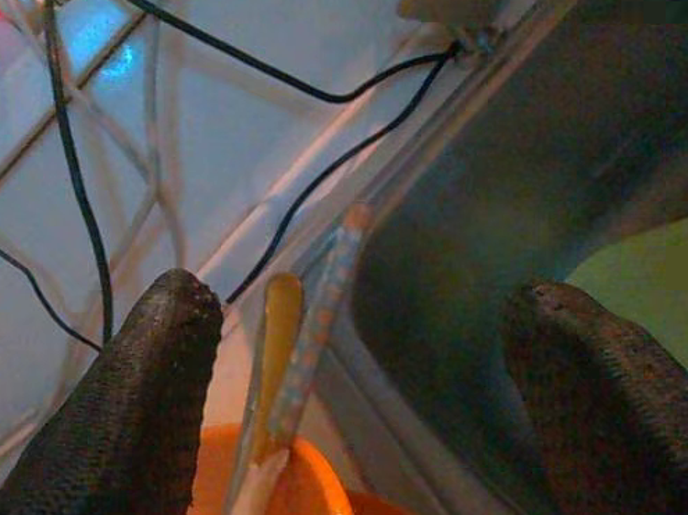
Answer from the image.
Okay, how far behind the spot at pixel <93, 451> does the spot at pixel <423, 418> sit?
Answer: The spot at pixel <423, 418> is 7.5 inches farther back.
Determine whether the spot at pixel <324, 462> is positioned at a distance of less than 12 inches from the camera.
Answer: Yes
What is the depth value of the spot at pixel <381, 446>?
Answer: 9.3 inches or so.
